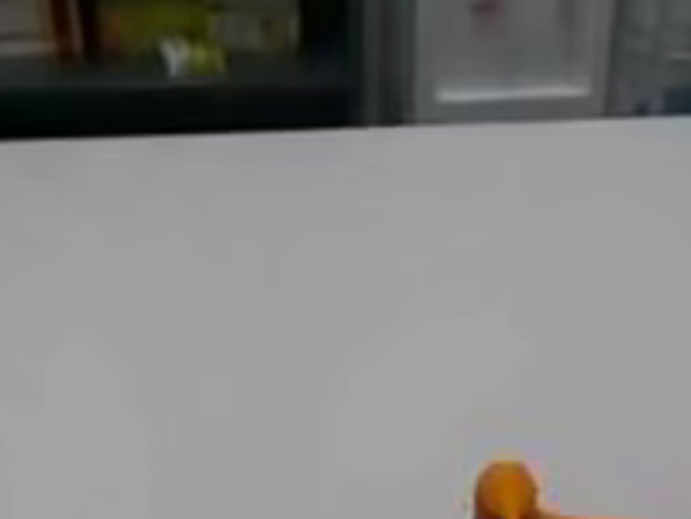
<question>Using depth, how far is the spot at pixel (259,108) from the spot at pixel (39,297)?</question>
<answer>Best guess: 1418 mm.</answer>
<question>Using depth, how far is the spot at pixel (562,434) from the spot at pixel (658,18)?</question>
<answer>Best guess: 1475 mm.</answer>
<question>Using depth, how far is the spot at pixel (314,36) from the spot at pixel (417,156)?</question>
<answer>Best guess: 1314 mm.</answer>
